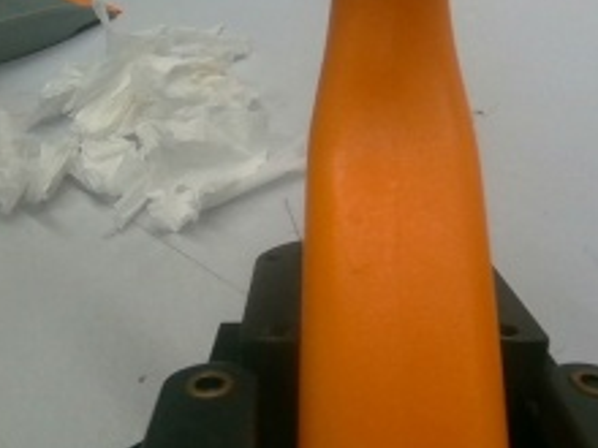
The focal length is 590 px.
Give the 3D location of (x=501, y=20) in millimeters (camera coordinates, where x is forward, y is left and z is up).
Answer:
(336, -114, 115)

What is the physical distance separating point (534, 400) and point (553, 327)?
130mm

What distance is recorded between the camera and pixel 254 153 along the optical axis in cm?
27.0

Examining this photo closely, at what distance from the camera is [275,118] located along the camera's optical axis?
0.992 ft

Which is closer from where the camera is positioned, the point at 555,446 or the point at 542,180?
the point at 555,446

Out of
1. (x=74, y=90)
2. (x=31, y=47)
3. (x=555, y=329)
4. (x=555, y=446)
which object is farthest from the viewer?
(x=31, y=47)

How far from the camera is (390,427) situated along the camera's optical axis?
0.207ft

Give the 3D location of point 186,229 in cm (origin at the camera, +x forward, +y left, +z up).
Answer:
(25.3, 4.8, -0.3)

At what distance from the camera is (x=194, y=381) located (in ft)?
0.24

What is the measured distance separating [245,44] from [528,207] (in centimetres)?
19.7

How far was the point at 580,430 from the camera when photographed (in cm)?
6.2

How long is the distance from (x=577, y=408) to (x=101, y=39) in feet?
1.27

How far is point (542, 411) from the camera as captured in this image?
72 millimetres

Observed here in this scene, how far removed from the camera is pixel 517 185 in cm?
24.1

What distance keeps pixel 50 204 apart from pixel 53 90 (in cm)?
7.2

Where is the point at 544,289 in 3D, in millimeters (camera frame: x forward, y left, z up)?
(204, -86, -23)

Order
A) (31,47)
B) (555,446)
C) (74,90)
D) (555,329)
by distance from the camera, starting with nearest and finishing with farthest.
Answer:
(555,446) → (555,329) → (74,90) → (31,47)

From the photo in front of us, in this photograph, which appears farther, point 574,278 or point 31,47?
point 31,47

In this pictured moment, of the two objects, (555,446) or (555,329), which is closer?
(555,446)

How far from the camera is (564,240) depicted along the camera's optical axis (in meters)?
0.22

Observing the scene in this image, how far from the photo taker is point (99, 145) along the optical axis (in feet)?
0.94

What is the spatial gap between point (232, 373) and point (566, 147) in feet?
0.73

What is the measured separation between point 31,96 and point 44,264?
0.15 m
